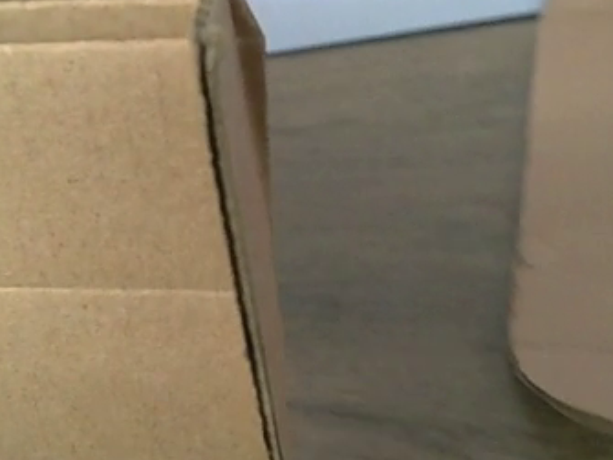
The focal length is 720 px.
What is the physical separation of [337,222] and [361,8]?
8.23 inches

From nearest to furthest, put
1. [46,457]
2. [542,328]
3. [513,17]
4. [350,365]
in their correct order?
[46,457] → [542,328] → [350,365] → [513,17]

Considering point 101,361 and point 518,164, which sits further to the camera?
point 518,164

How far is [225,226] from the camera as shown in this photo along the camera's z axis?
0.081 m

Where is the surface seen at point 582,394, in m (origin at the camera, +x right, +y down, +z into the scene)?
(0.105, 0.063, 0.274)

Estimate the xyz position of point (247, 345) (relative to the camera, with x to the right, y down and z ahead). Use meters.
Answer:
(-0.007, 0.014, 0.087)

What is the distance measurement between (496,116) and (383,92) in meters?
0.086

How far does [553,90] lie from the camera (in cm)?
42.4

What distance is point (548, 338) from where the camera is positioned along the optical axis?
1.022 feet

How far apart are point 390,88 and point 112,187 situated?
0.430 m

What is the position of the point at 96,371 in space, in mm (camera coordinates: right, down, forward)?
(-27, 18, 90)

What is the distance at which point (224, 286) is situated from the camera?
8.5 centimetres

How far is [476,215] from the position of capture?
1.285 feet

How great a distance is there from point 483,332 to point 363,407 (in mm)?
67

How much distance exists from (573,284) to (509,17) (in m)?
0.268

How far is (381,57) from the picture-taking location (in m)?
0.523

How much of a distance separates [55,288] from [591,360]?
263mm

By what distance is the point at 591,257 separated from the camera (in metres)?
0.338

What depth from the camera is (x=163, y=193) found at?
80mm

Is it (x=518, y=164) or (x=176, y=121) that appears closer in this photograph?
(x=176, y=121)

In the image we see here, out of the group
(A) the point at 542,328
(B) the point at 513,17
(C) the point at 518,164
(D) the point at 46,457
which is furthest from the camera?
(B) the point at 513,17

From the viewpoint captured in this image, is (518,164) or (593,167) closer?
(593,167)

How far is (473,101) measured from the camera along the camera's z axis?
0.456m
